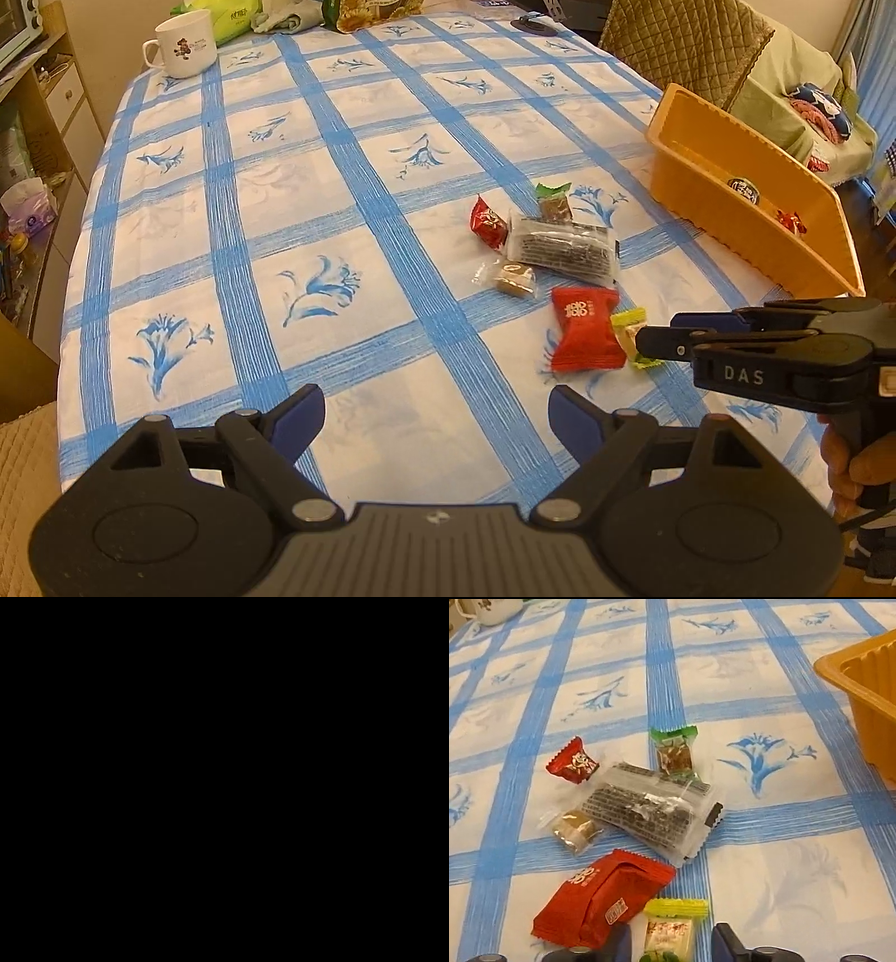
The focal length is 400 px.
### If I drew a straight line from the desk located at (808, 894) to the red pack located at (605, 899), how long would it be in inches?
Close to 3.9 inches.

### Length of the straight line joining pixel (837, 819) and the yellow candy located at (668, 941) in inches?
My estimate is 4.7 inches.

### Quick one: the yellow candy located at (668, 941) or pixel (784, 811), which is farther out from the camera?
Pixel (784, 811) is further.

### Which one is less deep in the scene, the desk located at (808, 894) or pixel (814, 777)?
The desk located at (808, 894), by the look of it.

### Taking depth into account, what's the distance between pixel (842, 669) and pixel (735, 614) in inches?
Approximately 10.3 inches.

